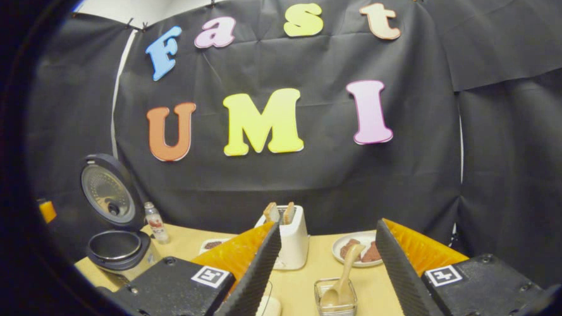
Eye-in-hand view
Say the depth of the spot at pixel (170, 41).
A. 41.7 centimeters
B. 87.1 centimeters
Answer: B. 87.1 centimeters
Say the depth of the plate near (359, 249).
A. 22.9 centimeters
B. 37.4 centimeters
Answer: B. 37.4 centimeters
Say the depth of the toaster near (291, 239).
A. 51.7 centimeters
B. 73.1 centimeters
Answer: A. 51.7 centimeters
